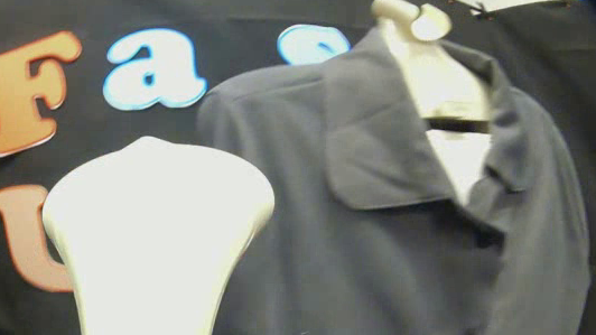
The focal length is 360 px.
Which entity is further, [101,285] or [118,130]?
[118,130]

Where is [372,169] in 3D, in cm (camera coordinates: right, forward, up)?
(5.2, 24.7, 0.0)

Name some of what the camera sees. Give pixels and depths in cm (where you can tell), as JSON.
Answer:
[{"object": "white garment steamer", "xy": [154, 275], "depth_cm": 9.9}, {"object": "pale mannequin form", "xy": [431, 67]}, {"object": "dark grey shirt", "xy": [388, 297], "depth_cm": 24.1}]

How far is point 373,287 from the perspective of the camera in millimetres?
239

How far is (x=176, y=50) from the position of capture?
84.6 cm

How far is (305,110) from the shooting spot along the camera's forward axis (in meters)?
0.26

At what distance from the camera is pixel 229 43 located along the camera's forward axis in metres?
0.89

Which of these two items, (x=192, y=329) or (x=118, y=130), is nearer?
(x=192, y=329)

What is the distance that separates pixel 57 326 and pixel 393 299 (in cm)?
95.3

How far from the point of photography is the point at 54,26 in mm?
732

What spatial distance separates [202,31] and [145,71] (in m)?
0.20

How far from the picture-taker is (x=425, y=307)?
249 millimetres

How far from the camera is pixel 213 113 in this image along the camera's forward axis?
253mm

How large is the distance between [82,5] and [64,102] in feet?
1.10

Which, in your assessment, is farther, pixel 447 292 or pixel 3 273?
pixel 3 273

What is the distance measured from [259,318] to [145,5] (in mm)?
932

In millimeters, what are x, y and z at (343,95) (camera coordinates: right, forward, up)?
(37, 260, 60)

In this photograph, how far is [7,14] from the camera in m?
0.68
